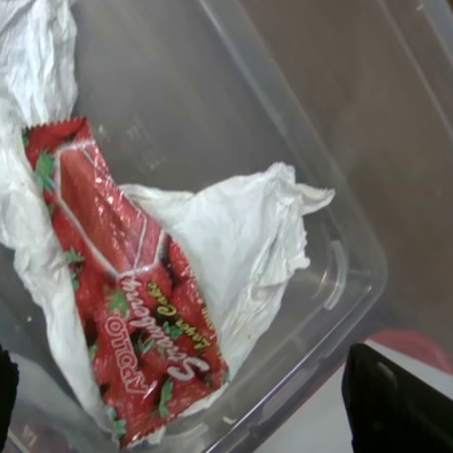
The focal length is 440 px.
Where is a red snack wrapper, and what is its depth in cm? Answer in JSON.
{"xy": [159, 365], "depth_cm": 18.0}
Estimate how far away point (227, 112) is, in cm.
22.7
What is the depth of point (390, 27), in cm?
15.4
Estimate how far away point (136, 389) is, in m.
0.177
